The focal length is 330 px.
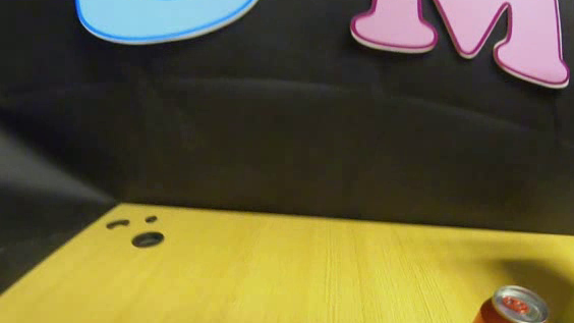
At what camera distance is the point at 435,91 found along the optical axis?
1.418 feet

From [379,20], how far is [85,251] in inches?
22.67

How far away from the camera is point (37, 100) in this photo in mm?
456

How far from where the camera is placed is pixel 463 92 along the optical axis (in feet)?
1.390

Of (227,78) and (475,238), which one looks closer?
(227,78)

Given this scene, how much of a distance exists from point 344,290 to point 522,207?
1.270ft

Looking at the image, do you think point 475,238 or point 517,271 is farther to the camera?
point 475,238

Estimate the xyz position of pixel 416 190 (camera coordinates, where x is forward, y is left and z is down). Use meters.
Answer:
(0.500, -0.211, 0.044)

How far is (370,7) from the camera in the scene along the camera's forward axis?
40.1cm

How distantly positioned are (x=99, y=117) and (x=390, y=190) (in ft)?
1.634

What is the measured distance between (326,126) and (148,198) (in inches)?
13.76

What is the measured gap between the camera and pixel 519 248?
0.484m

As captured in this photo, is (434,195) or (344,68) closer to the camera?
(344,68)

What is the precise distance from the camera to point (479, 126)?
43.8 cm

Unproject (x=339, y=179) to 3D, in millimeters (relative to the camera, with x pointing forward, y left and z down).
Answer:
(510, -83, 31)

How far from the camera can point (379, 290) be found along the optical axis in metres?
0.361

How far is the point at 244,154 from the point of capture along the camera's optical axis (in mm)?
505

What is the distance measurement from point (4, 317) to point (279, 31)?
0.551 metres

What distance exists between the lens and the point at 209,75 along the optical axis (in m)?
0.455

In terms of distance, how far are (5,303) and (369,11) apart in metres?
0.653

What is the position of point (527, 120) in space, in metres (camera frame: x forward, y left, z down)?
(0.411, -0.376, -0.099)
